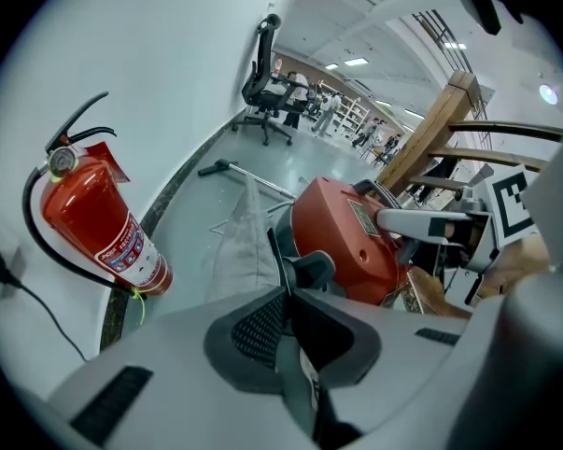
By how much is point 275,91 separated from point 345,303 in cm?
146.9

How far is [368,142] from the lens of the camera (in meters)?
3.87

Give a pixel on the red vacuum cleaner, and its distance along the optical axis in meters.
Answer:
(348, 238), 0.127 meters

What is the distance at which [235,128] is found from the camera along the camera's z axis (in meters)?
1.24

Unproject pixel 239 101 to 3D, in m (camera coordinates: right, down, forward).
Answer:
(-0.481, -1.369, 1.223)

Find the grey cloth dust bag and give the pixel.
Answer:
[239, 247]

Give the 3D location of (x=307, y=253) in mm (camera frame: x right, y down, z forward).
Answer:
(30, 33, 158)

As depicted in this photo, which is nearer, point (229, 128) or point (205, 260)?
point (205, 260)

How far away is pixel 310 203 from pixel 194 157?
2.646 ft

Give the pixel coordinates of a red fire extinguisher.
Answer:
(92,229)

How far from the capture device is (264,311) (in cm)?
8.0

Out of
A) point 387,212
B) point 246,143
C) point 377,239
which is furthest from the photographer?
point 246,143

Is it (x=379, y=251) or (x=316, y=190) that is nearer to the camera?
(x=379, y=251)

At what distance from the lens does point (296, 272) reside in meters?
0.13

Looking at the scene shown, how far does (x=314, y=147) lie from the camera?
1.79 m

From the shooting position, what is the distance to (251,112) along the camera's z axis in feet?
4.89

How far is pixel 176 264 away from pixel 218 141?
102.4 centimetres

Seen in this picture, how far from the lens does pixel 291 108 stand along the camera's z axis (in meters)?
1.08

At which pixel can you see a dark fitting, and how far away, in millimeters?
[311, 270], 125 millimeters

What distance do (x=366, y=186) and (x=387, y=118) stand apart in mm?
6436

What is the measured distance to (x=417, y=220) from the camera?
10.2cm
